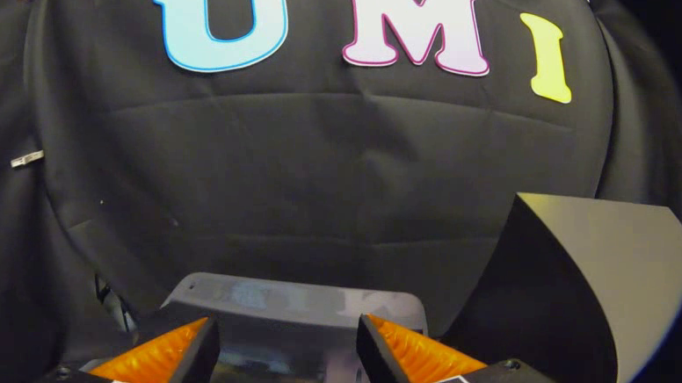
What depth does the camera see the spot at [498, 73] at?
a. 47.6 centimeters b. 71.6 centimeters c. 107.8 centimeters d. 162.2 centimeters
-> a
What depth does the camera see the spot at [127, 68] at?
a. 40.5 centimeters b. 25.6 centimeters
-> a
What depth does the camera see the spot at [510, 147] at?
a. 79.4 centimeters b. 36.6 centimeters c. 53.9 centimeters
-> c
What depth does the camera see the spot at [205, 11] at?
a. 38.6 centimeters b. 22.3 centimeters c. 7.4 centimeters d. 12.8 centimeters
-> a
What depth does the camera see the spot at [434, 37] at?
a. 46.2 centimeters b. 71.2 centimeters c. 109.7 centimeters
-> a
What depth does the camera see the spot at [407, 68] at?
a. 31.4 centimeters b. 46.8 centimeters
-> b
